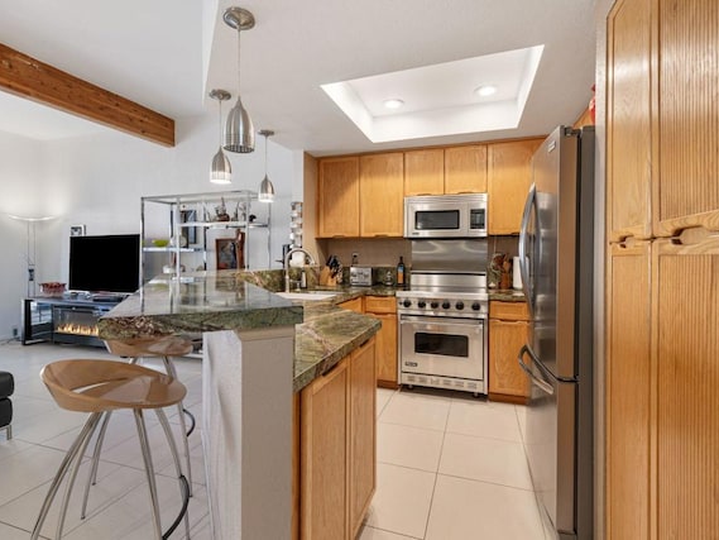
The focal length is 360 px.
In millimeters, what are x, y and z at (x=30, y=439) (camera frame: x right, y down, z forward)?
(-2210, 1140, 2425)

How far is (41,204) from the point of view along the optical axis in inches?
224

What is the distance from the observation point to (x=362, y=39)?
180cm

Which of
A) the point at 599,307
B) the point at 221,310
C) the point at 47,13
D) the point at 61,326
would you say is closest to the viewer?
the point at 221,310

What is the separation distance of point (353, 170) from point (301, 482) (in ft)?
10.7

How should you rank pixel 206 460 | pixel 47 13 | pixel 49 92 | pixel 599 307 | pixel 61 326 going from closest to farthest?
pixel 599 307, pixel 206 460, pixel 47 13, pixel 49 92, pixel 61 326

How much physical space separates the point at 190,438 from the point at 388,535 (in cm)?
154

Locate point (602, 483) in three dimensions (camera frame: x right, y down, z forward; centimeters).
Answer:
(95, 83, 138)

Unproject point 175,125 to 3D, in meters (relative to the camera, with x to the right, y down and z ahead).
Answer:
(-2.51, -1.96, 4.90)

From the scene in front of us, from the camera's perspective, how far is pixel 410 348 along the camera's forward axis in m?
3.26

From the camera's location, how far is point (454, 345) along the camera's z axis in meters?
3.13

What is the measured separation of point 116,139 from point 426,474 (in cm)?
595

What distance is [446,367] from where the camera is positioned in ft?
10.4

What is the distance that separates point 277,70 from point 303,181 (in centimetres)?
163

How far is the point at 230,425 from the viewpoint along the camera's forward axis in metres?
0.96

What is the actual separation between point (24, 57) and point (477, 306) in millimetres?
4466

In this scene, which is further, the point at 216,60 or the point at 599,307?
the point at 216,60

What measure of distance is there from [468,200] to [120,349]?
2.96m

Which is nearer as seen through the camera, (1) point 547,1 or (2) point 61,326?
(1) point 547,1

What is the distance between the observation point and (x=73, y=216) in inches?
218

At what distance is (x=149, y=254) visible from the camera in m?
4.94

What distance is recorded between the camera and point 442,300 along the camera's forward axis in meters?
3.13

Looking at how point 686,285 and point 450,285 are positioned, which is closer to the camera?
point 686,285
